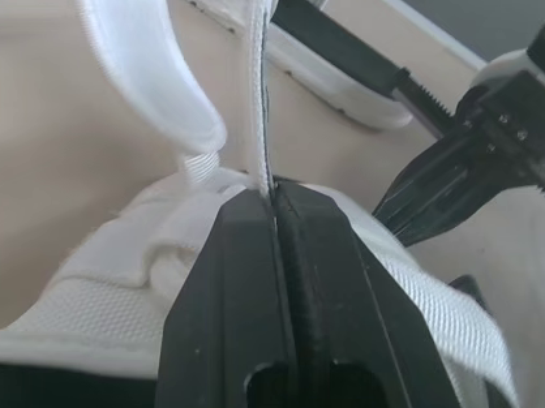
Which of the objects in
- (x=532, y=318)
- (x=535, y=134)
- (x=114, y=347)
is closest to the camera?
(x=114, y=347)

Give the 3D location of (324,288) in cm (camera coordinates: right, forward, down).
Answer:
(0.6, 6.4, 1.0)

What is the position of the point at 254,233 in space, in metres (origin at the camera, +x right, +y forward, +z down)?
(-0.003, 0.073, 0.004)

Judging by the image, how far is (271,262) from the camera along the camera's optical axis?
0.07 m

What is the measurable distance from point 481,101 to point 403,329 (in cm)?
19.8

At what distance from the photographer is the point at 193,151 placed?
0.481 feet

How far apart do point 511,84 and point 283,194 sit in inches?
7.15

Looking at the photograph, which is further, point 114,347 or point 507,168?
point 507,168

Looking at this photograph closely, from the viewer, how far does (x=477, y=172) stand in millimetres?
239

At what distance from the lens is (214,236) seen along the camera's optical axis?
0.242 feet

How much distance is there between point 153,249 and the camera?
0.11 m

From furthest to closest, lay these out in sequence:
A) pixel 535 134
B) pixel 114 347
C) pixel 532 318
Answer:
pixel 532 318, pixel 535 134, pixel 114 347

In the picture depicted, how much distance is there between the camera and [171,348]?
6.0cm

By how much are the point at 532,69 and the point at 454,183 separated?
2.26 inches

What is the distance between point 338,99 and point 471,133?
129 mm

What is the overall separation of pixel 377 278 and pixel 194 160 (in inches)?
3.52

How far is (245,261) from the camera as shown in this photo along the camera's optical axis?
0.07m

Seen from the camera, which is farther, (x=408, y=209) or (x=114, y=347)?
(x=408, y=209)

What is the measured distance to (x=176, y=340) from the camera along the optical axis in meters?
0.06

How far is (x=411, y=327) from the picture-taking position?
64mm

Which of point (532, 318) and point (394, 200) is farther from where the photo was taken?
point (532, 318)

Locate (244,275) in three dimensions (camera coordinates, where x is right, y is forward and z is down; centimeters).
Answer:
(-0.4, 6.5, 0.9)

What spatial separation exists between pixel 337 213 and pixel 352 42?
32.7 cm
